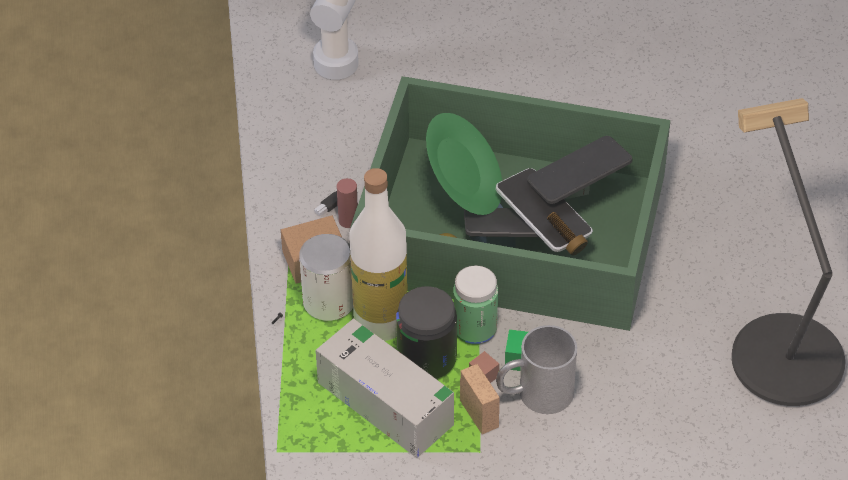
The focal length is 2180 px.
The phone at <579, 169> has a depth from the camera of 3.1 m.
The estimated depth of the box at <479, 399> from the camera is 2.9 m.
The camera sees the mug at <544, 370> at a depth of 2.9 m.
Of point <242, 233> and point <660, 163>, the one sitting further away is point <242, 233>.
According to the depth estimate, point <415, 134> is 3.3 m from the camera.
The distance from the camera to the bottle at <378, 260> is 2.9 m.
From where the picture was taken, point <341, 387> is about 3.0 m away.
